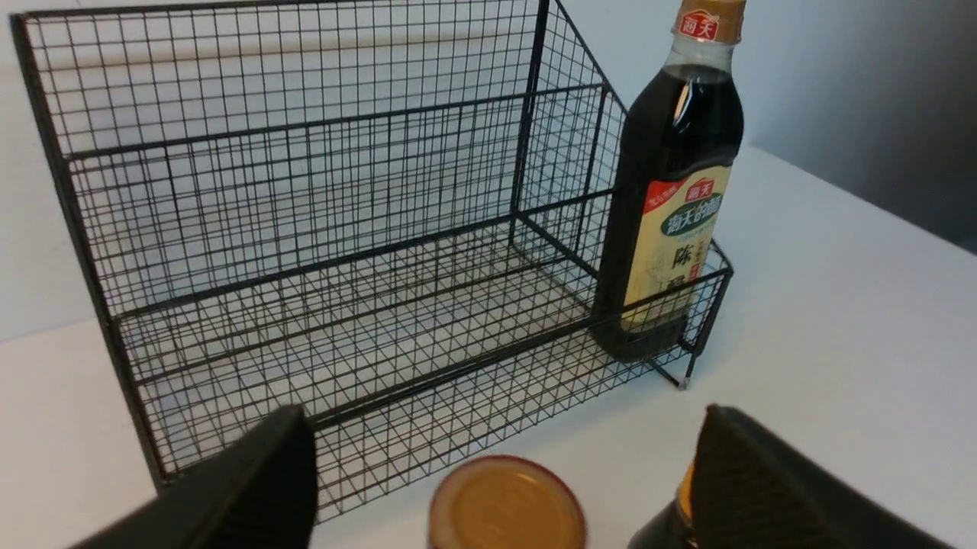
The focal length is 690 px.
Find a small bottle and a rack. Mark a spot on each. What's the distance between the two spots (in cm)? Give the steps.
Small bottle: at (683, 123), depth ≈ 39.1 cm
Rack: at (333, 161), depth ≈ 57.1 cm
Gap in the image plane ≈ 23.9 cm
Depth gap = 57.1 − 39.1 = 18.0 cm
Total distance = √(gap in the image plane² + depth gap²) = √(23.9² + 18.0²) = 29.9 cm
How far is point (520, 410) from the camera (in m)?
0.521
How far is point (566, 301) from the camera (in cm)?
65.9
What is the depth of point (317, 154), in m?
0.502
